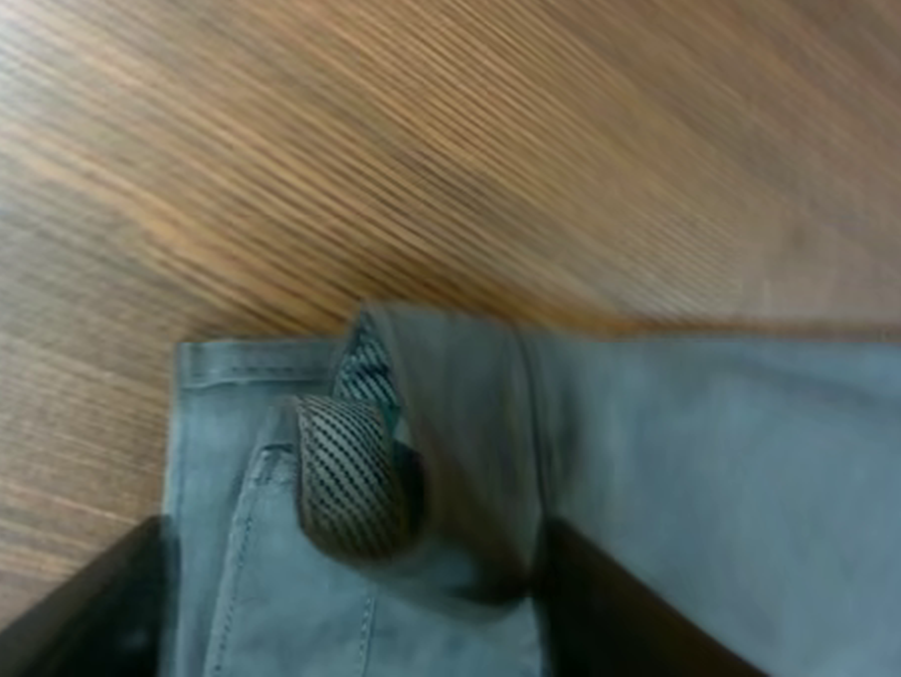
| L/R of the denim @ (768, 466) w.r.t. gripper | right |
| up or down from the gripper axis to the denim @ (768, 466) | down |
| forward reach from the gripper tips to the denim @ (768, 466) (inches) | 4 |
